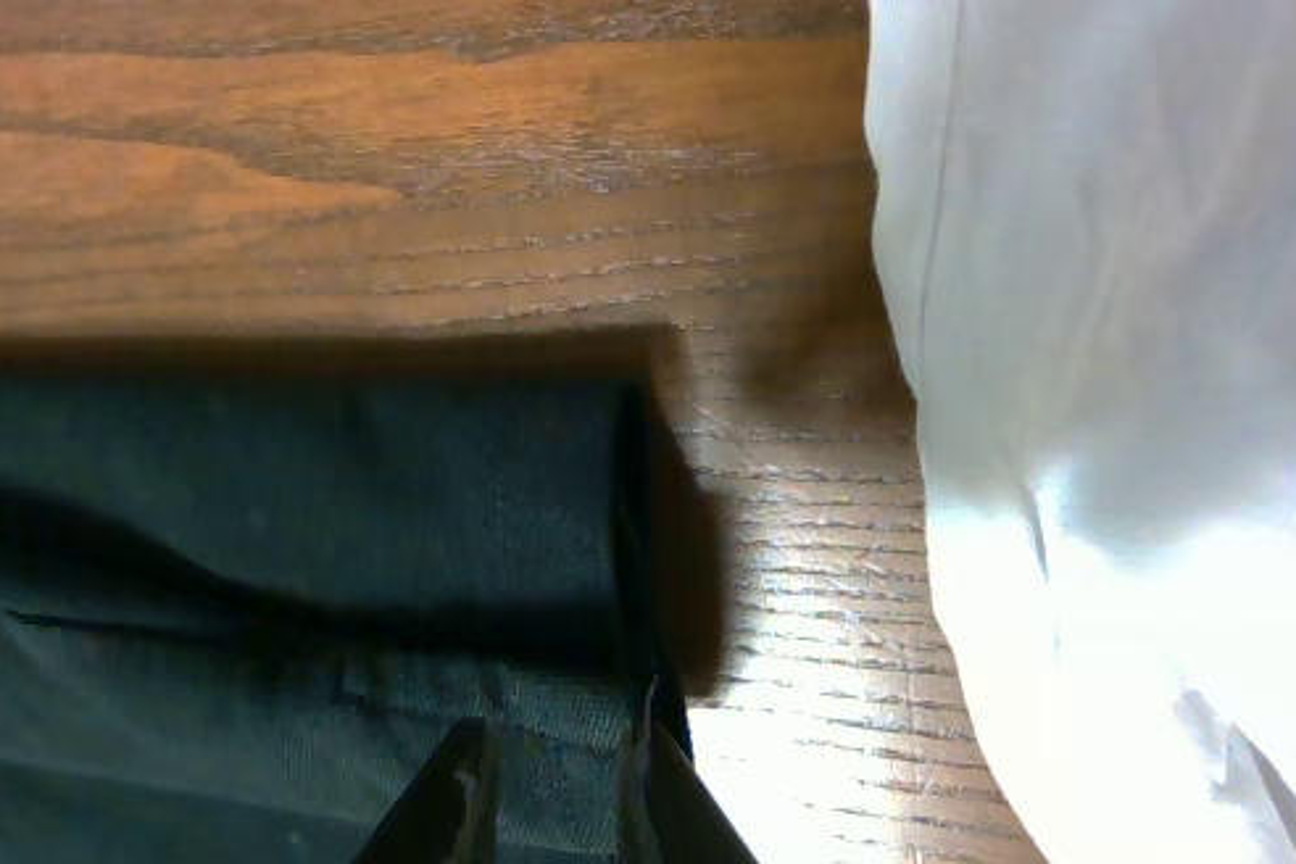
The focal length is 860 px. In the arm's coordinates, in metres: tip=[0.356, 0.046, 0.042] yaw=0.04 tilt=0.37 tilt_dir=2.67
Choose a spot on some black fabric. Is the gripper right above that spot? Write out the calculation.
Black fabric: pixel (130, 609)
Going straight down, the gripper lands at: (657, 612)
Error right in the picture ~ -0.110 m
Error up in the picture ~ -0.015 m
Picture right, in the arm's axes = (cos(yaw), sin(yaw)) = (cos(0.04), sin(0.04)) = (0.999, 0.040)
Picture up, in the arm's axes = (-sin(yaw), cos(yaw)) = (-0.040, 0.999)
Move = error right * picture right + error up * picture up = -0.110 * (0.999, 0.040) + (-0.015) * (-0.040, 0.999) = (-0.109, -0.019) m
Goal = tip + move = (0.356, 0.046) + (-0.109, -0.019) = (0.247, 0.027) m
Distance to move = sqrt((-0.109)**2 + (-0.019)**2) = 0.111 m
Lined up (within 0.02 m)? 0.111 >= 0.02, so no
